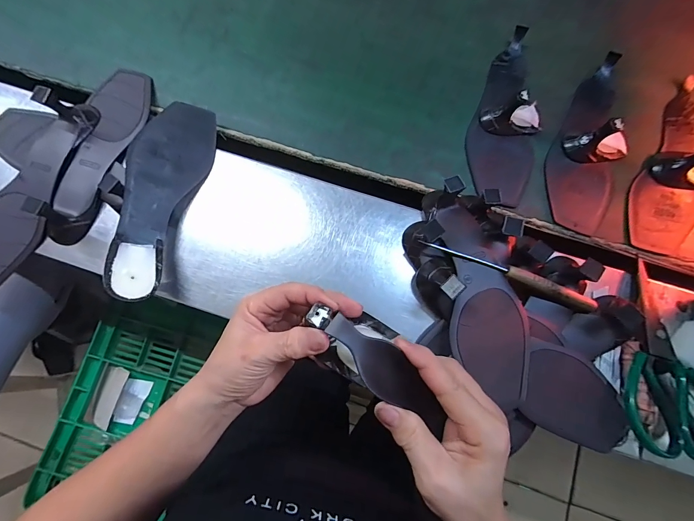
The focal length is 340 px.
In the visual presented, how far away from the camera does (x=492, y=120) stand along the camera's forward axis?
1.483 ft

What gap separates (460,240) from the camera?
389 mm

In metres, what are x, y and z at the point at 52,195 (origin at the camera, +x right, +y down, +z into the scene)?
(-0.360, -0.079, 0.410)

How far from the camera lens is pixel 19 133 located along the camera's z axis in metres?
0.436

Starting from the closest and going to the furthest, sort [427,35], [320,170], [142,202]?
[142,202]
[320,170]
[427,35]

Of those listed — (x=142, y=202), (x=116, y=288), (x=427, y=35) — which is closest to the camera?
(x=116, y=288)

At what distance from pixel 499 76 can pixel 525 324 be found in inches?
13.82

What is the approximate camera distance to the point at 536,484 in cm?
112.2

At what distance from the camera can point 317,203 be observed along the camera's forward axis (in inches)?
16.78

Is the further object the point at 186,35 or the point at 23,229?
the point at 186,35

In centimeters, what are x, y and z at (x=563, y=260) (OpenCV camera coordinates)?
(25.5, 0.0, 39.6)

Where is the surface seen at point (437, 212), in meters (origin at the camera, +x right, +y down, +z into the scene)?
(0.108, -0.057, 0.402)

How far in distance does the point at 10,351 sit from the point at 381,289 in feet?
2.014

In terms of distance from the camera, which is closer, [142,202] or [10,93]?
[142,202]

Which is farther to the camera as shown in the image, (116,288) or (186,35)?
(186,35)

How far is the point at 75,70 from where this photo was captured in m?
0.483

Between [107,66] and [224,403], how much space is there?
1.668 feet

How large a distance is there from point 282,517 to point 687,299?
1.619 feet

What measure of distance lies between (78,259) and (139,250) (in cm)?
11.8

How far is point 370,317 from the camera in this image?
0.272 m

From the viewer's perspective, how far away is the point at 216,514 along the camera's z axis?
0.217 metres

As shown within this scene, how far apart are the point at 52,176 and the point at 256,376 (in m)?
0.385

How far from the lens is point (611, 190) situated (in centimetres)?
44.6
